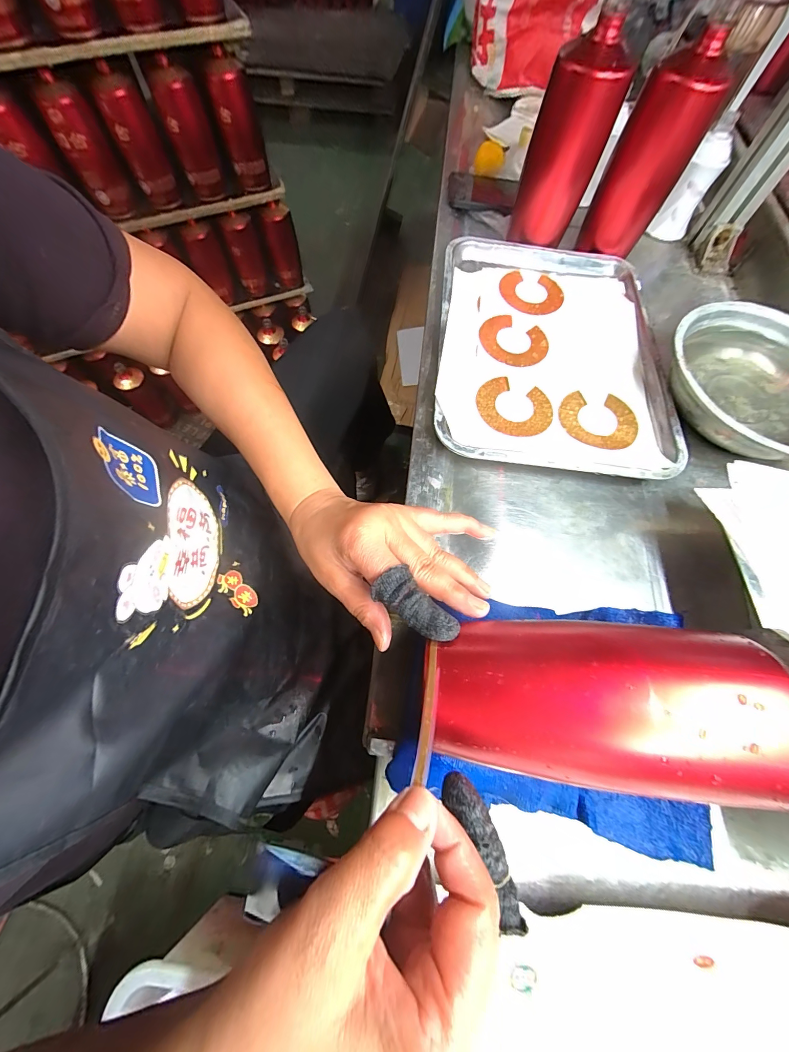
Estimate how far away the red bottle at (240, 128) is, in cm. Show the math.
Endpoints: (215, 46), (258, 192)
True size: about 30.9 cm
Size in the image = sqrt((258 - 215)^2 + (192 - 46)^2) = 152 px
Focal length: about 350 px
Distance from the camera = focal length * true size / size in the image = 350 * 30.9 / 152 = 71.2 cm
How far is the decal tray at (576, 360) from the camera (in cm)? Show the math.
Endpoints: (434, 424), (681, 426)
True size: about 28.7 cm
Size in the image = sqrt((681 - 434)^2 + (426 - 424)^2) = 247 px
Distance from the camera = focal length * true size / size in the image = 350 * 28.7 / 247 = 40.7 cm
